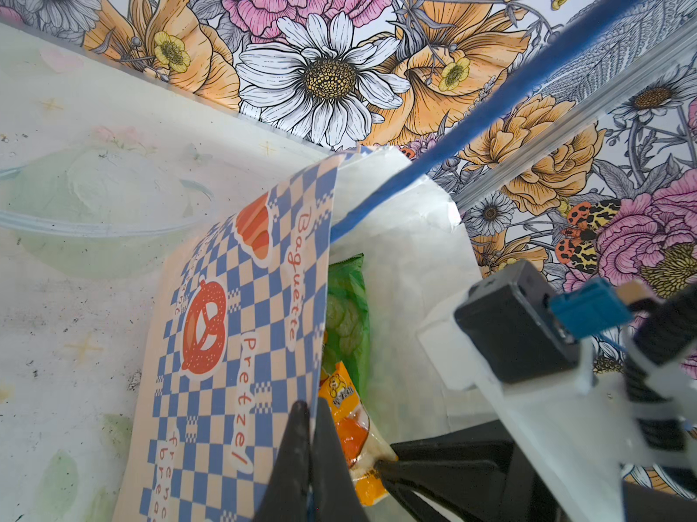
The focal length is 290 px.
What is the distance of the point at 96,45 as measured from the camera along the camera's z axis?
43.2 centimetres

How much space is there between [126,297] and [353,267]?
0.869ft

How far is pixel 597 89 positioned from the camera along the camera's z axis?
2.360 ft

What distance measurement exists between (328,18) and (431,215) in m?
0.401

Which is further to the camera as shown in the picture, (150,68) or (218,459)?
(150,68)

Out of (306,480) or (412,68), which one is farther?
(412,68)

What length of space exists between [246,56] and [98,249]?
1.307 feet

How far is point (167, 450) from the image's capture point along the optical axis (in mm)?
144

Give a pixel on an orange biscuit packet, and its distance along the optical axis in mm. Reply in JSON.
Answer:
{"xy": [345, 406], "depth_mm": 195}

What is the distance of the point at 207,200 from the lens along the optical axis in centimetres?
43.1

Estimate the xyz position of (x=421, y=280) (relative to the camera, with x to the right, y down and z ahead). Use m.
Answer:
(0.069, 0.017, 0.302)

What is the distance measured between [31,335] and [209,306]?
0.263m

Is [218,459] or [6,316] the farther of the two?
[6,316]

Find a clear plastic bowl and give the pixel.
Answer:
(79, 212)

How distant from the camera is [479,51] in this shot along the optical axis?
1.932 ft

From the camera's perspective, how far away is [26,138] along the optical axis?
12.27 inches

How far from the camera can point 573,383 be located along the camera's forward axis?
100 millimetres

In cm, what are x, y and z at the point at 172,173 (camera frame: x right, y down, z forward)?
(-27.0, -12.5, 41.4)

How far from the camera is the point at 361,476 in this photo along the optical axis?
0.187m
